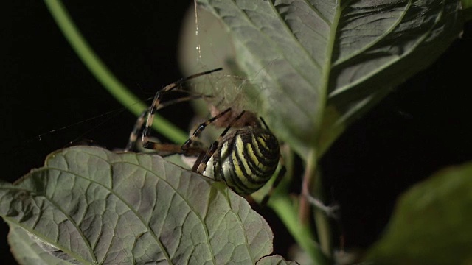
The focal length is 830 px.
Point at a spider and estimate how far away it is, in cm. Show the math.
Pixel: (228, 151)
Edge pixels: (142, 112), (284, 171)
Size in the image = √((284 − 142)² + (171 − 112)²) = 154 px
Actual size ≈ 2.7 cm
Distance from the camera = focal length × actual size / size in the image = 830 × 2.7 / 154 = 14.6 cm
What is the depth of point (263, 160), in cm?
14.4
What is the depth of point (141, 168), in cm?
12.4
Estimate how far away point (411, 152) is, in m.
0.178
